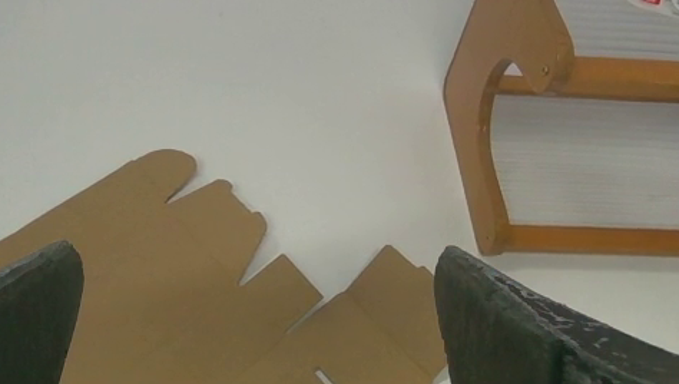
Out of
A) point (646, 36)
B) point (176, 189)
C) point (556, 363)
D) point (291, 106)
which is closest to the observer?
point (556, 363)

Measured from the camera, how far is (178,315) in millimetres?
425

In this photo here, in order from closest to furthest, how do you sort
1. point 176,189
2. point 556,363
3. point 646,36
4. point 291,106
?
point 556,363 < point 646,36 < point 176,189 < point 291,106

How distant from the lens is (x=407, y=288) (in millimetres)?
466

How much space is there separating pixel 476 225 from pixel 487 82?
11.2 centimetres

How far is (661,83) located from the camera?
0.400 m

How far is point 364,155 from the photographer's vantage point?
53.3cm

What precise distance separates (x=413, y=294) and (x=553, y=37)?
200mm

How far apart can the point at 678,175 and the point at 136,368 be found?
0.483 m

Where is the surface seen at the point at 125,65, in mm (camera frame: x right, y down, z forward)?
(-199, -117, 554)

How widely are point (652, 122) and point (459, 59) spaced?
0.680 feet

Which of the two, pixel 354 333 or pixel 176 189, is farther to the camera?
pixel 176 189

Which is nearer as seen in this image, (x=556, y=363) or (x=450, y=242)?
(x=556, y=363)

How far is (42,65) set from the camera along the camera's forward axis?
1.772 ft

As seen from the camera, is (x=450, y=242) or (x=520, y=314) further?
(x=450, y=242)

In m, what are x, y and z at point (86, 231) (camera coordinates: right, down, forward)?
(-0.191, 0.030, 0.451)

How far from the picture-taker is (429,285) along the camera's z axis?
0.470 metres

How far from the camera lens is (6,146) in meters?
0.484

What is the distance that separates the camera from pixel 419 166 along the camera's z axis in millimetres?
535

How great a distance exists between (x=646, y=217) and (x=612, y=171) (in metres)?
0.049

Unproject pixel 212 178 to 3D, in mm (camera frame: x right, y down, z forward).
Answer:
(-104, -11, 496)

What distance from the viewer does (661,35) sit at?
434mm

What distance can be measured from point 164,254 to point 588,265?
328mm
